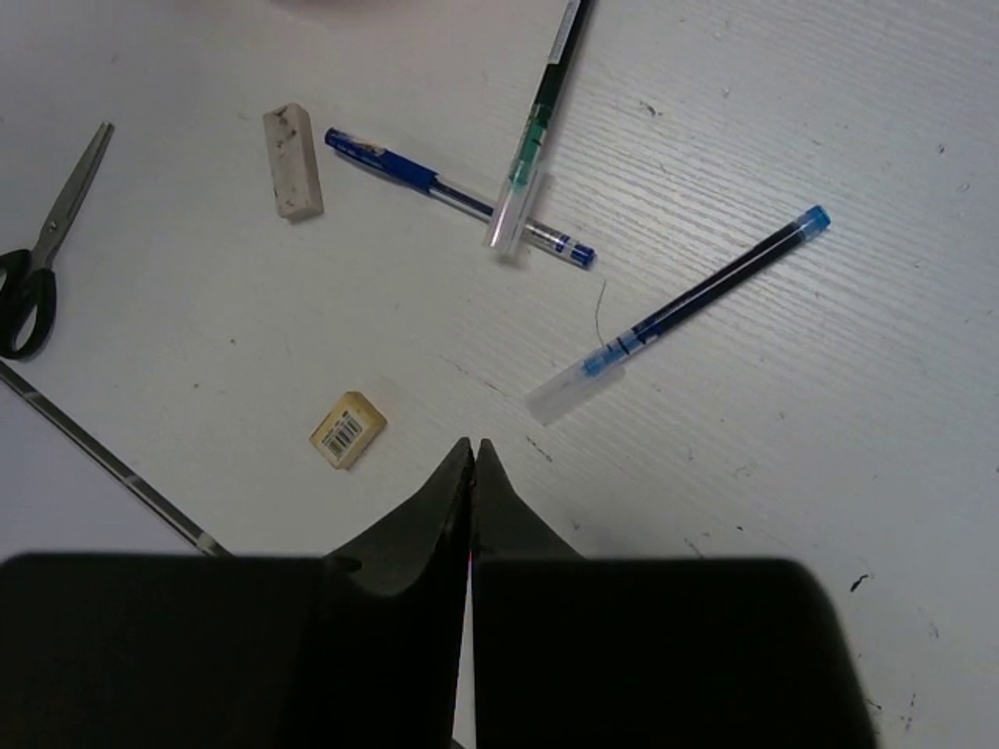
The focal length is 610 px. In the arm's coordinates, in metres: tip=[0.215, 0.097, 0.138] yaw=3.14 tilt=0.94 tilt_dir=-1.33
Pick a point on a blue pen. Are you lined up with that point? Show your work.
Blue pen: pixel (595, 370)
Spot straight below the gripper: (577, 426)
Offset right in the picture ≈ 0.009 m
Offset up in the picture ≈ 0.025 m
Picture right, in the arm's axes = (cos(yaw), sin(yaw)) = (cos(3.14), sin(3.14)) = (-1.000, 0.002)
Picture up, in the arm's axes = (-sin(yaw), cos(yaw)) = (-0.002, -1.000)
Move = offset right · picture right + offset up · picture up = 0.009 · (-1.000, 0.002) + 0.025 · (-0.002, -1.000) = (-0.009, -0.025) m
Target = tip + move = (0.215, 0.097) + (-0.009, -0.025) = (0.206, 0.072) m
Distance to move = √((-0.009)² + (-0.025)²) = 0.027 m
Lined up (within 0.02 m)? 0.027 ≥ 0.02, so no
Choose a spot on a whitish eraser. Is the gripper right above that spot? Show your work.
Whitish eraser: pixel (286, 125)
Spot straight below the gripper: (577, 426)
Offset right in the picture ≈ -0.144 m
Offset up in the picture ≈ 0.148 m
Picture right, in the arm's axes = (cos(yaw), sin(yaw)) = (cos(3.14), sin(3.14)) = (-1.000, 0.002)
Picture up, in the arm's axes = (-sin(yaw), cos(yaw)) = (-0.002, -1.000)
Move = offset right · picture right + offset up · picture up = -0.144 · (-1.000, 0.002) + 0.148 · (-0.002, -1.000) = (0.144, -0.148) m
Target = tip + move = (0.215, 0.097) + (0.144, -0.148) = (0.359, -0.051) m
Distance to move = √(0.144² + (-0.148)²) = 0.206 m
Lined up (within 0.02 m)? 0.206 ≥ 0.02, so no
